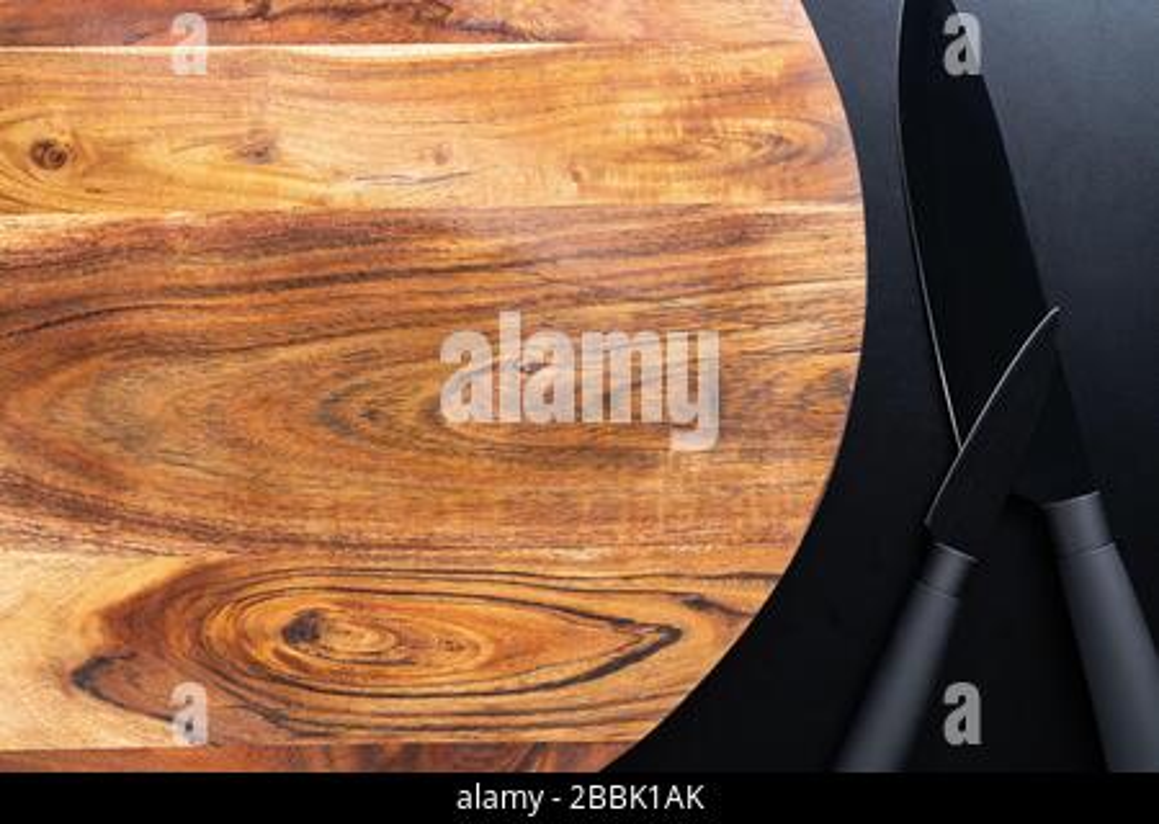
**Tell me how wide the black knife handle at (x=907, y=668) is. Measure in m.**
0.021 m

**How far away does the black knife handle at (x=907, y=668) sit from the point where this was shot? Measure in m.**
Maybe 0.608 m.

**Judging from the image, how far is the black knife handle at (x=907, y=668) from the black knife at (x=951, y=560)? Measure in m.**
~0.042 m

